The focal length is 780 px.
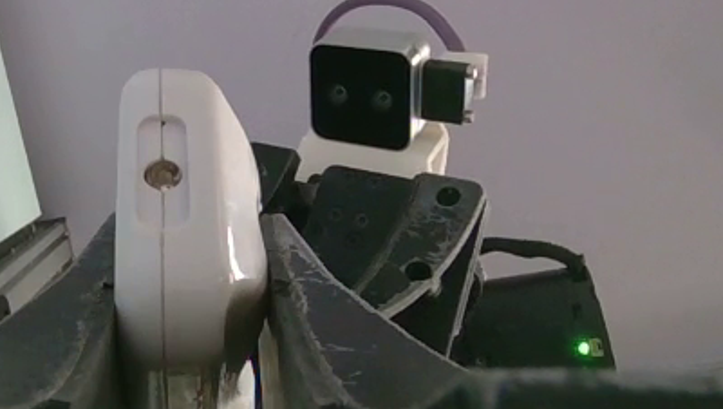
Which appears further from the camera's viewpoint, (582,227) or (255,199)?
(582,227)

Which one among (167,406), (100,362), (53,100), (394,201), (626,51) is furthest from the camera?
(626,51)

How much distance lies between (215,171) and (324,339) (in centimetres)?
3.2

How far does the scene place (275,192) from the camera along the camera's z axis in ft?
0.91

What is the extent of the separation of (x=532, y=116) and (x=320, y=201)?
0.58 m

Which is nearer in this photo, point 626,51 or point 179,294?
point 179,294

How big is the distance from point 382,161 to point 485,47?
0.53 meters

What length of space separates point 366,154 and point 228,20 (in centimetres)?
50.3

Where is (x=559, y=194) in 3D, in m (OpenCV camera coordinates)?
(0.195, -0.012, 0.844)

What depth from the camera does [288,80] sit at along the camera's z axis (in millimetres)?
785

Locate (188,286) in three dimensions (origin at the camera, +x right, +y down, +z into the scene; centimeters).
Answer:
(-2.2, 1.1, 9.9)

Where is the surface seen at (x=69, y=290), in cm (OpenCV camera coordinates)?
(-3.9, 1.2, 10.0)

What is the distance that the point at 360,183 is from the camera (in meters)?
0.28

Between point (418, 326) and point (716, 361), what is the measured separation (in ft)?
2.44

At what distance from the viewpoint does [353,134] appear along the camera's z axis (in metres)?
0.31

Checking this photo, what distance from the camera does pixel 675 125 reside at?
0.84m

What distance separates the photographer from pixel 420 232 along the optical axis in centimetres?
25.8

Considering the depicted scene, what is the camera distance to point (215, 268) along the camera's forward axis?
10.1cm

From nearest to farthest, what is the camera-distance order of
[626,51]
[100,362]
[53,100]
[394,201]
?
[100,362]
[394,201]
[53,100]
[626,51]

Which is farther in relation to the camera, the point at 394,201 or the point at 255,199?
the point at 394,201

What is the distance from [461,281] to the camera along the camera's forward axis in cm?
26.4

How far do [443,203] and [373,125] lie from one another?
0.05 m

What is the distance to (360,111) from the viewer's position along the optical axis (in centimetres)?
30.4
